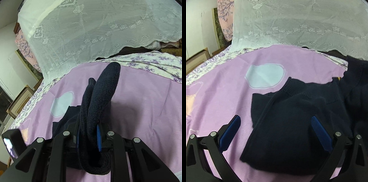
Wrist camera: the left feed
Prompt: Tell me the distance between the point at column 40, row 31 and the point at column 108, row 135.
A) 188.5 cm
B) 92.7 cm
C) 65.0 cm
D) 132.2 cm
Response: B) 92.7 cm

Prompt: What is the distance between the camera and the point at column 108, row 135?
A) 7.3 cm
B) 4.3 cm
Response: A) 7.3 cm

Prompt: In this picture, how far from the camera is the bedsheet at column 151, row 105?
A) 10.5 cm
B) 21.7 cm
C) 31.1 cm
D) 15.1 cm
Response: B) 21.7 cm

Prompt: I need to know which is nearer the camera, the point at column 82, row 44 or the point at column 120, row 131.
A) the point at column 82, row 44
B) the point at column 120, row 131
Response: B) the point at column 120, row 131

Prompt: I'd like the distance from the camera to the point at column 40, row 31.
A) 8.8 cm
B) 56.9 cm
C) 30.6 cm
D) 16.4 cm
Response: B) 56.9 cm

